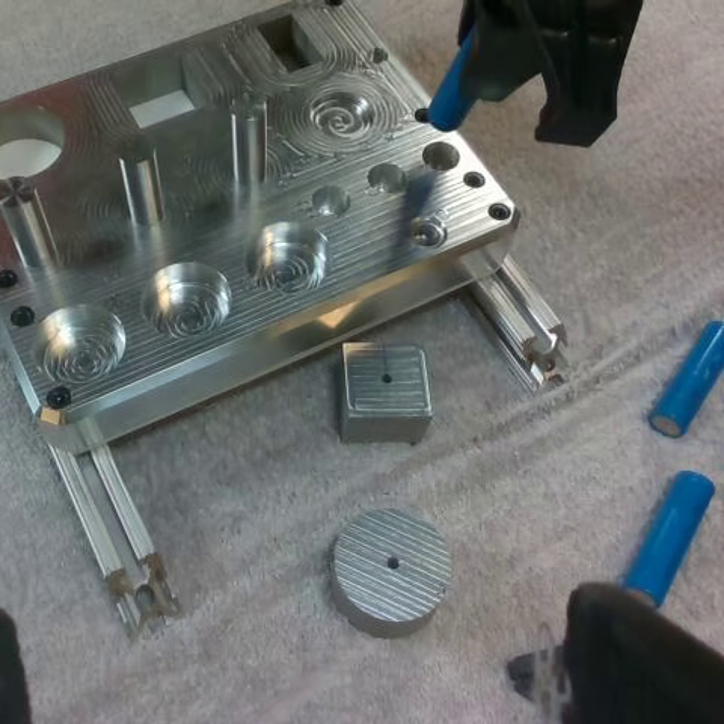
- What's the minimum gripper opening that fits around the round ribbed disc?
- approx. 1.9 in
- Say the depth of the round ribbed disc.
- approx. 15.1 in
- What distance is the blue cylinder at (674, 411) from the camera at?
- approx. 17.1 in
